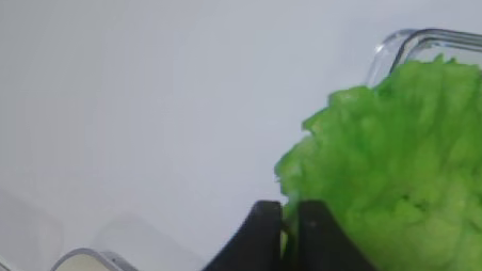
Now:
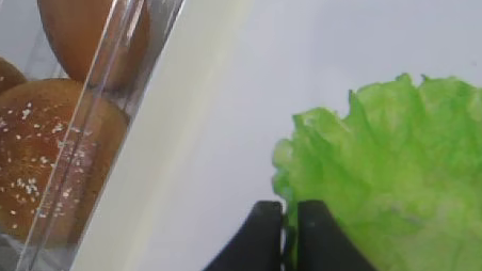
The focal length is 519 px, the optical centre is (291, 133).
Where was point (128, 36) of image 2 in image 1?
out of view
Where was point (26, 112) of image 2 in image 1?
out of view
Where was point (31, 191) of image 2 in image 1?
out of view
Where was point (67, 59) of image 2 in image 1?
out of view
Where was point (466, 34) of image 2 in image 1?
out of view
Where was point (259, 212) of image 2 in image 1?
on the gripper
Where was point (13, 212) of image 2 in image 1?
out of view
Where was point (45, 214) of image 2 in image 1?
out of view
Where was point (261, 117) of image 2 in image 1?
out of view
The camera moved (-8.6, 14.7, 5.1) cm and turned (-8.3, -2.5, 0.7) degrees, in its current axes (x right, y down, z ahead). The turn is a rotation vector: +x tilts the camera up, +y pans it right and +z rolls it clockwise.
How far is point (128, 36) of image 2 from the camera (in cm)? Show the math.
Same point in image 1: out of view, so can't triangulate
Depth ≈ 25.5 cm
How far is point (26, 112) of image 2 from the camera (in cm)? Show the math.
Same point in image 1: out of view, so can't triangulate
Depth ≈ 27.3 cm
